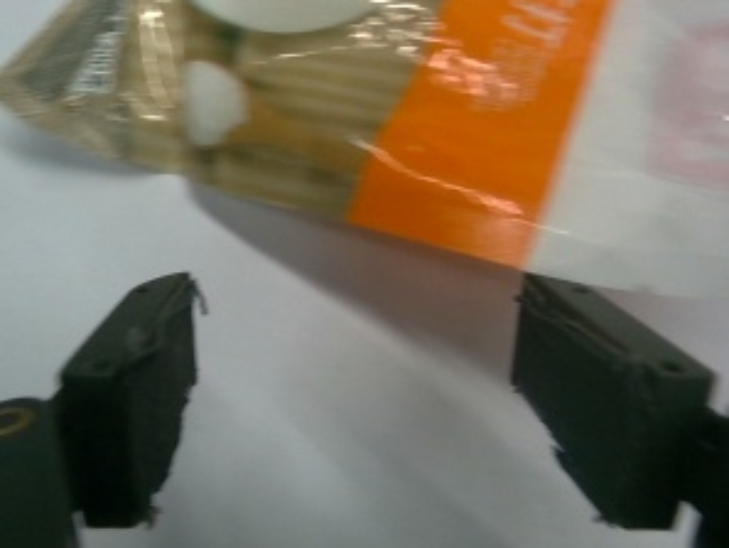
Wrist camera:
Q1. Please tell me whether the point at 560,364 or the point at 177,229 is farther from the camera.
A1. the point at 177,229

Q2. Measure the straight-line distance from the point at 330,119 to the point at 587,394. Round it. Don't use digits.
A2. eight centimetres

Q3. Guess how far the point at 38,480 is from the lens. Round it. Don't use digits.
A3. five centimetres

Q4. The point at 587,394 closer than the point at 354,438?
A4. yep

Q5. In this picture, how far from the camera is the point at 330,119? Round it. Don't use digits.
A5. thirteen centimetres

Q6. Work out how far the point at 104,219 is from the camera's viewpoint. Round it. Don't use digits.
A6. fourteen centimetres

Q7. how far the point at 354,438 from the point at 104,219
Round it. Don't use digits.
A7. nine centimetres

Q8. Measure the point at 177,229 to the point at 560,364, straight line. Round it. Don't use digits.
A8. ten centimetres

